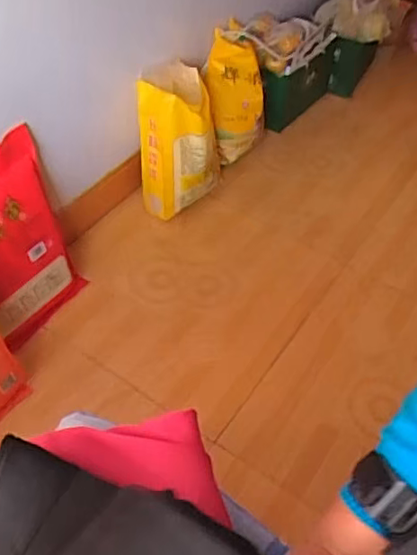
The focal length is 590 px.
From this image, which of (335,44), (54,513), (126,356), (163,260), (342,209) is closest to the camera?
(54,513)

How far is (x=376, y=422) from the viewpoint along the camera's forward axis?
4.113 feet

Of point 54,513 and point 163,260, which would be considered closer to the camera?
point 54,513

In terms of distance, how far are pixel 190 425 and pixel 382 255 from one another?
1064mm

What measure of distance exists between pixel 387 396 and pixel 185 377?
1.448 feet

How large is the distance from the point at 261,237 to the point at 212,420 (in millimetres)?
515

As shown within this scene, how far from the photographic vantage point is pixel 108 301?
1390 mm

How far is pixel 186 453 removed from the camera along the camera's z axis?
57.2 cm

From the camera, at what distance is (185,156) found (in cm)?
141.5

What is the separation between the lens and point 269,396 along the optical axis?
4.173 ft

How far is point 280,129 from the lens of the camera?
5.613 feet

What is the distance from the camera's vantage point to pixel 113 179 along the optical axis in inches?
58.08

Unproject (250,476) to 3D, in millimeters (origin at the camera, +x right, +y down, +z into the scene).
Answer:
(82, 389, 1149)

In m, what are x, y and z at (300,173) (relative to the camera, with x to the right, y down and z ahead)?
(0.261, -0.294, 1.662)

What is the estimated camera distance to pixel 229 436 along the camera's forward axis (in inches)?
47.65

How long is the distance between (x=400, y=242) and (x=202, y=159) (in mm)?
574

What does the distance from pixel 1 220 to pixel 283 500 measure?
2.525 feet

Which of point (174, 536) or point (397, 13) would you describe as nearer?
point (174, 536)

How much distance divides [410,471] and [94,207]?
1175mm

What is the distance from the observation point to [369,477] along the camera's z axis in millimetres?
428

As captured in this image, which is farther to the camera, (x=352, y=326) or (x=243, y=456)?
(x=352, y=326)

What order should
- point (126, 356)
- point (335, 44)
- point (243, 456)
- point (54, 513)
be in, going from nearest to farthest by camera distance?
point (54, 513) → point (243, 456) → point (126, 356) → point (335, 44)

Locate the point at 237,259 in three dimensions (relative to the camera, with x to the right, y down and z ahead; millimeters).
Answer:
(73, -47, 1479)
